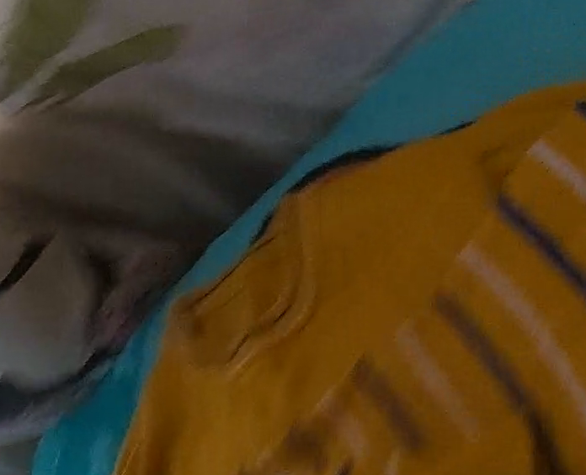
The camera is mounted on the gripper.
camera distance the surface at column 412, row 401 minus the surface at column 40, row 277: -4.5 inches.
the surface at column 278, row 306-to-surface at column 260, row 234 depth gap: 1.7 inches.
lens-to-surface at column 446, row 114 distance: 8.0 inches.
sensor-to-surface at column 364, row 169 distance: 8.5 inches.
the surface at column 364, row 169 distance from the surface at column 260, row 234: 2.8 inches.
